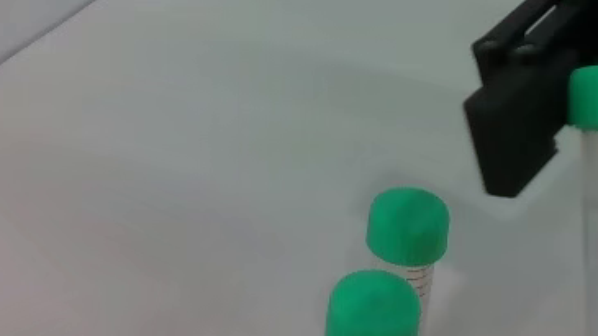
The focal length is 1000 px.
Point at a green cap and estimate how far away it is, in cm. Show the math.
Location: (372, 310)
Opposite edges: (326, 319), (418, 319)
Size in pixels = 418 - 326 = 92 px
Actual size: about 2.0 cm
Depth = focal length * actual size / size in pixels = 1000 * 2.0 / 92 = 21.7 cm
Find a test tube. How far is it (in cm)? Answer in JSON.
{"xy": [408, 220], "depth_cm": 25.1}
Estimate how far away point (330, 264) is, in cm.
41.3
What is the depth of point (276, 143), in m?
0.486
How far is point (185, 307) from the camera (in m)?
0.381
